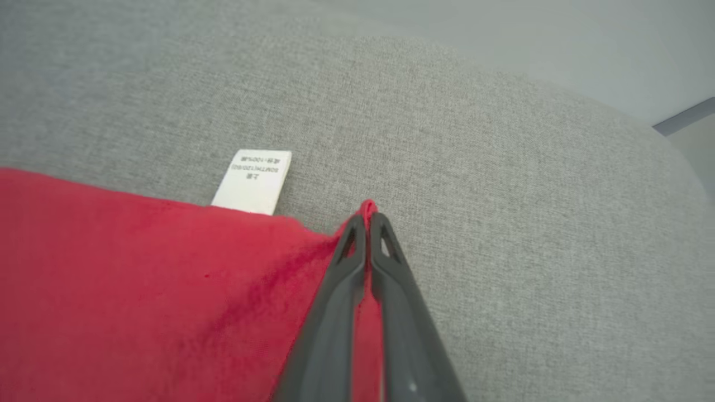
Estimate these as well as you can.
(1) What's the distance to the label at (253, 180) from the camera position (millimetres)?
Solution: about 121 mm
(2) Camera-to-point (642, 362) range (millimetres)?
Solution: about 143 mm
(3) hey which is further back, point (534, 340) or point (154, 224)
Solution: point (534, 340)
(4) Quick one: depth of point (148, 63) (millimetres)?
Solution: about 135 mm
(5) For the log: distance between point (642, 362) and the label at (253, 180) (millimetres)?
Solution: about 225 mm
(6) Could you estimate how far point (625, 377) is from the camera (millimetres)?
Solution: about 138 mm
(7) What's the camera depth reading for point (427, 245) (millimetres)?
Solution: about 134 mm
